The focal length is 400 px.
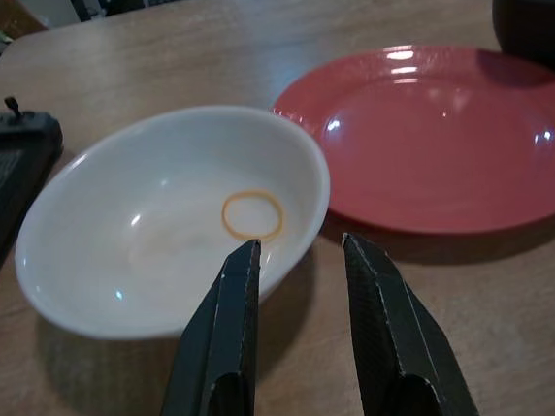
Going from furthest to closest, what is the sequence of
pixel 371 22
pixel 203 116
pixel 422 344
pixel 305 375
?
1. pixel 371 22
2. pixel 203 116
3. pixel 305 375
4. pixel 422 344

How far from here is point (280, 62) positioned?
1.281 ft

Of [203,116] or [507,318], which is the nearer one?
[507,318]

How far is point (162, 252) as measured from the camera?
0.223 metres

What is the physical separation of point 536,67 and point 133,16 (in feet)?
1.706

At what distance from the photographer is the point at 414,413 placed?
6.7cm

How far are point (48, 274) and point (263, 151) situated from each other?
12.8 centimetres

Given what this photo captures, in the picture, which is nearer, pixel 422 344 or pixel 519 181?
pixel 422 344

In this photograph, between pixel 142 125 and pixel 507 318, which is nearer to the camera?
pixel 507 318

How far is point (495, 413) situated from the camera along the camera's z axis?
0.148 metres

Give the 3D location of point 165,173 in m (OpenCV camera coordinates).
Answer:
(-0.072, -0.023, 0.252)

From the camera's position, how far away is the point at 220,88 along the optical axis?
1.215 ft

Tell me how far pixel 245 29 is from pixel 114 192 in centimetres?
31.7

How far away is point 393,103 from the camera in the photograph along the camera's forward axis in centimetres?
29.8

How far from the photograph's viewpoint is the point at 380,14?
0.440 metres

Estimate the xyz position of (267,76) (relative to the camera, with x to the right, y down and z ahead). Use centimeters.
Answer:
(-1.0, -12.6, 37.4)

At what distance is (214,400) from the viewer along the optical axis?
2.46 inches

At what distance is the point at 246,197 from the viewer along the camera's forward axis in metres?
0.238

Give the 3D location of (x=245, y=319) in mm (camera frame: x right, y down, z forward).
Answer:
(-6, 21, 75)

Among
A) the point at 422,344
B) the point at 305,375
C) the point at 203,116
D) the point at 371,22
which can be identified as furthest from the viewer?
the point at 371,22

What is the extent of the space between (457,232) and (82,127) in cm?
32.4

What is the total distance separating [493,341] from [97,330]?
158 millimetres

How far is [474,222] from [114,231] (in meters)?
0.196
